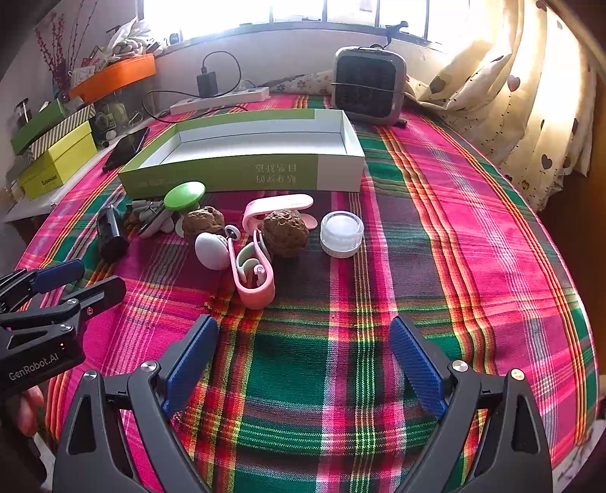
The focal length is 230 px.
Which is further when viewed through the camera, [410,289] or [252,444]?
[410,289]

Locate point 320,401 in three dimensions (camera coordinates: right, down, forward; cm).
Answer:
(0.9, 6.8, 9.3)

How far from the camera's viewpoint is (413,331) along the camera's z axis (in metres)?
0.090

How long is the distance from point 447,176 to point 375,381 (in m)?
0.243

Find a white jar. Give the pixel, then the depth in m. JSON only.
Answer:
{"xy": [342, 234], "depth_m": 0.140}

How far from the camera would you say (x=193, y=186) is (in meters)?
0.156

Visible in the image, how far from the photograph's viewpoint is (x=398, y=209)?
18.3 centimetres

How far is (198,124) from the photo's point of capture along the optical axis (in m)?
0.274

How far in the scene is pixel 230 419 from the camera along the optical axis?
0.279ft

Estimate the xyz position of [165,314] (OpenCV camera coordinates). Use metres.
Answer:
(-0.083, 0.037, 0.122)

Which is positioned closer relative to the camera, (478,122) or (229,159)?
(229,159)

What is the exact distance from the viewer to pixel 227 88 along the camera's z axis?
520 millimetres

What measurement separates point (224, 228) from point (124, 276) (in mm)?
90

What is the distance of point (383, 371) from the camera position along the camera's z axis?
10.1 cm

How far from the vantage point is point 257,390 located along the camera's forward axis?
0.095m

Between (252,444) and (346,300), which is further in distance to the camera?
(346,300)

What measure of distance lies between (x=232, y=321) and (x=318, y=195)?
12.5 centimetres

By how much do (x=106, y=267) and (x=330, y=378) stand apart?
0.619 feet
